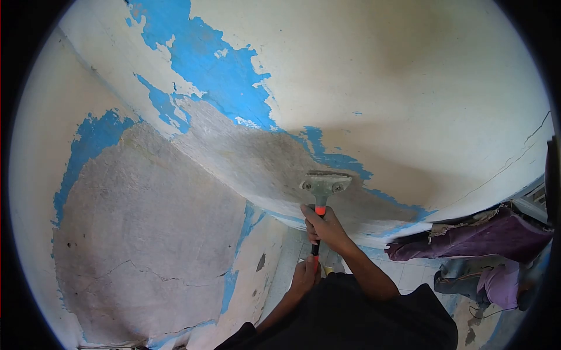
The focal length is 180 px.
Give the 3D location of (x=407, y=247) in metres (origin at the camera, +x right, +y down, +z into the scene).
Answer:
(0.553, 0.298, 0.628)

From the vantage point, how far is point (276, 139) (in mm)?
287

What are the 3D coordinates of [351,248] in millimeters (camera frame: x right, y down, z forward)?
(139, 140, 338)

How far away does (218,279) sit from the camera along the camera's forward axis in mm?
829

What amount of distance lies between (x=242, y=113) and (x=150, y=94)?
7.92 inches

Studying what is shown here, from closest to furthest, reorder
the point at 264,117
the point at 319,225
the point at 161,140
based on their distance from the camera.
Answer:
the point at 264,117 → the point at 319,225 → the point at 161,140

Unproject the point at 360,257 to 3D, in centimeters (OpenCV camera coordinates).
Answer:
(16.6, 16.7, 34.4)

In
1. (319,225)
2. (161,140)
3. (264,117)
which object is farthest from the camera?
(161,140)

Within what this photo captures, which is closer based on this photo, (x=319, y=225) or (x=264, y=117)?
(x=264, y=117)

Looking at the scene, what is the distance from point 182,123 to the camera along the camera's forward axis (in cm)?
32.7

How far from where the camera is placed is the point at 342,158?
275 mm

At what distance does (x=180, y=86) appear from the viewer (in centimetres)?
20.6

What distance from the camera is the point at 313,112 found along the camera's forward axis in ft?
0.648

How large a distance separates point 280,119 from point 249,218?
926 millimetres

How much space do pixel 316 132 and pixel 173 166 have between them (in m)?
0.480

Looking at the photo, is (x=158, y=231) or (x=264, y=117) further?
(x=158, y=231)

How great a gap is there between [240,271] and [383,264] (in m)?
1.437

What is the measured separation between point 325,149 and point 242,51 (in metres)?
0.184

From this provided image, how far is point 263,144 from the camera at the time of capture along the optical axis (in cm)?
31.6

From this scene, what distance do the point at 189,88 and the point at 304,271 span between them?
0.453 m

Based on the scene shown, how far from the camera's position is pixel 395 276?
4.978 ft

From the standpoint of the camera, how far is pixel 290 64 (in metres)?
0.141

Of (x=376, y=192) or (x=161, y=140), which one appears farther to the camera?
(x=161, y=140)
